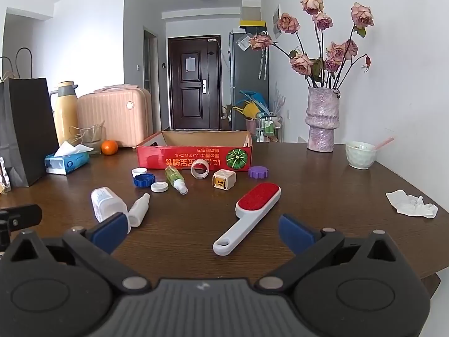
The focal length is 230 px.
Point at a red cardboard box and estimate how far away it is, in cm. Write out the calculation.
Location: (228, 150)
Endpoints: (137, 151), (251, 151)
Size in the image = 251 − 137 = 114 px
Physical size ≈ 32.4 cm
Depth = focal length × physical size / size in the image = 230 × 32.4 / 114 = 65.4 cm
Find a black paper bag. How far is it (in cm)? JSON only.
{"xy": [20, 113], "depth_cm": 51.8}
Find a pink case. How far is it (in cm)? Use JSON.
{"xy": [124, 105], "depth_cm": 83.8}
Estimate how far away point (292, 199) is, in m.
0.470
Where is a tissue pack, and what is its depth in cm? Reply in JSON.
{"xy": [56, 165], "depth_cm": 63.1}
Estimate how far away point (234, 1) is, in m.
3.656
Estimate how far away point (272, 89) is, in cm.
285.2
